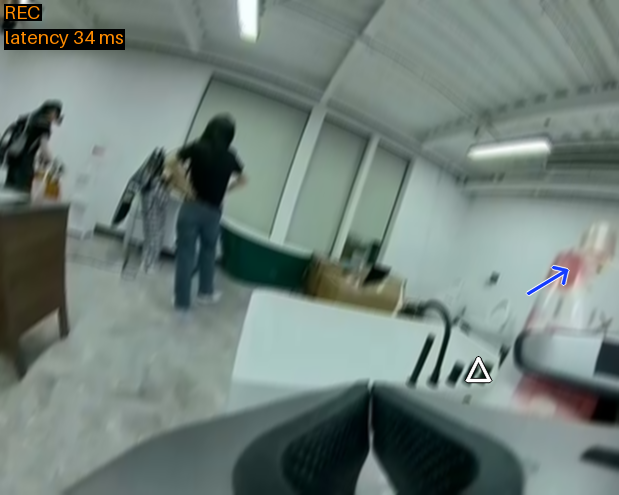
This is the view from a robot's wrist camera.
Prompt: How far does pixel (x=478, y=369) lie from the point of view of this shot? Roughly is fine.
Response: 75 cm.

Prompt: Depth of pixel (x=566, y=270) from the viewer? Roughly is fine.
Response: 10 cm.

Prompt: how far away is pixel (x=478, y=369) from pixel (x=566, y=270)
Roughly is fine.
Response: 96 cm.

